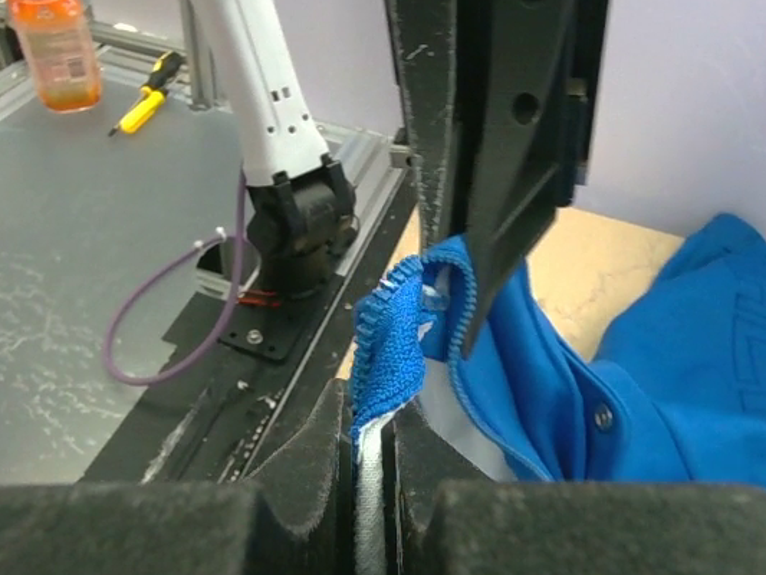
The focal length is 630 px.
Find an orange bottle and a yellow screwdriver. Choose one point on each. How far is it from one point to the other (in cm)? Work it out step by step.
Orange bottle: pixel (48, 23), depth ≈ 83.8 cm
Yellow screwdriver: pixel (141, 114), depth ≈ 91.7 cm
Offset across the image ≈ 14.3 cm
Depth offset = 91.7 - 83.8 = 7.9 cm
Distance = √(offset across the image² + depth offset²) = √(14.3² + 7.9²) = 16.3 cm
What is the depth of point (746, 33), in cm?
61.8
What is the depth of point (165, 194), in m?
0.803
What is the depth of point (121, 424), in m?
0.545
